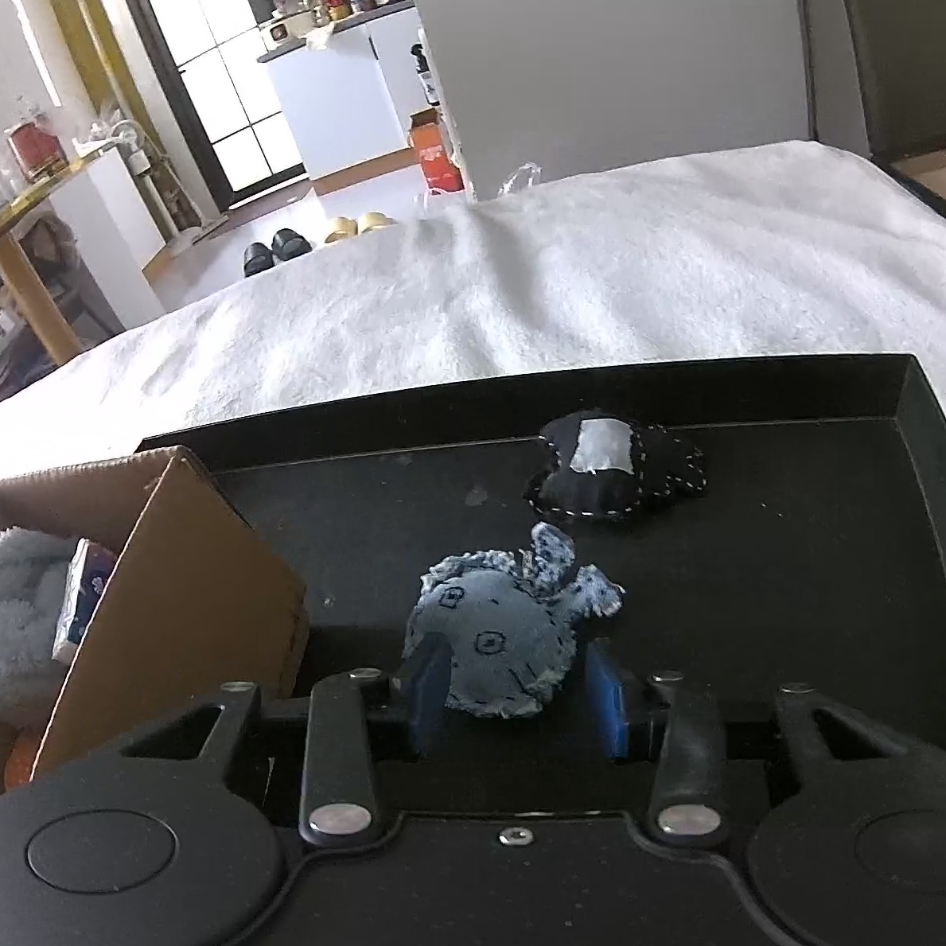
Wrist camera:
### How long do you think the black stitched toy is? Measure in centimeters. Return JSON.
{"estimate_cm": 5.9}

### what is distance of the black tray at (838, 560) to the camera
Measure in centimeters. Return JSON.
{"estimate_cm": 17.8}

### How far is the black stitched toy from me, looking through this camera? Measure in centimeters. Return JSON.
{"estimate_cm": 21.0}

